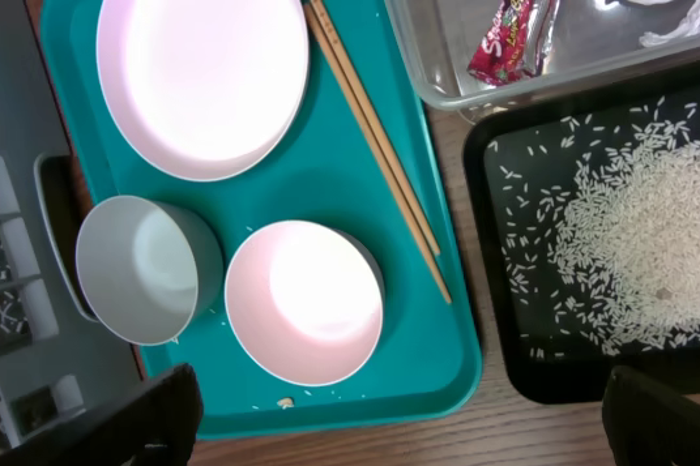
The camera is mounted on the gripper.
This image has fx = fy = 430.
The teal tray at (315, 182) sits 0.250 m from the gripper's fingertips.
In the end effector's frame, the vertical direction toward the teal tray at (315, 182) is down.
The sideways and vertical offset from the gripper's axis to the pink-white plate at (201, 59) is 0.159 m to the left and 0.058 m up.
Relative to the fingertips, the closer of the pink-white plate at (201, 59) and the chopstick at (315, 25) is the chopstick.
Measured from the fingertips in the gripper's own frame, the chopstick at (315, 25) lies 0.062 m to the left, 0.081 m up and 0.263 m forward.
